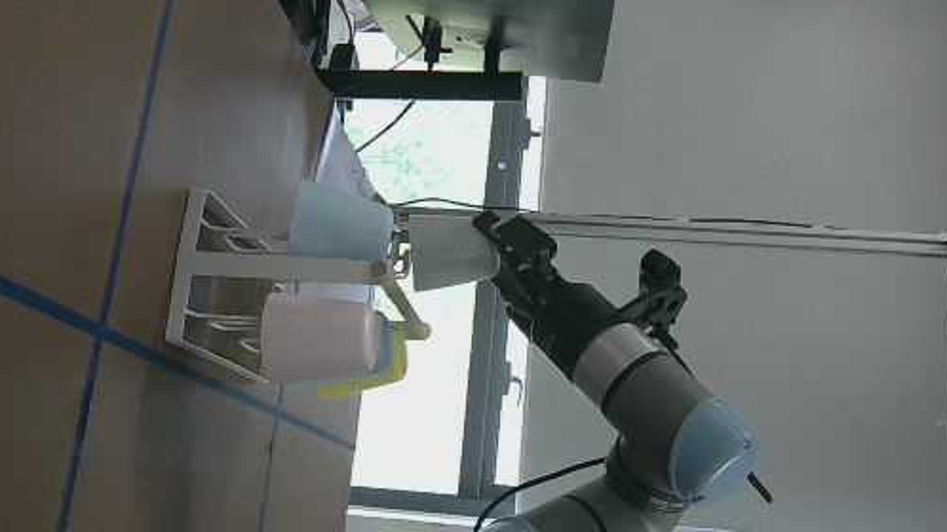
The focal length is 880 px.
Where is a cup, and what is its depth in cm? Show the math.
Pixel: (451, 253)
Edges: (412, 253), (492, 245)
Size in pixels = sqrt((492 - 412)^2 + (253 - 245)^2) = 80 px
Actual size ≈ 7.1 cm
Depth = focal length * actual size / size in pixels = 880 * 7.1 / 80 = 78.1 cm
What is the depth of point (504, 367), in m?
2.755
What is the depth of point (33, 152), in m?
0.523
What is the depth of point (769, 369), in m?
2.500
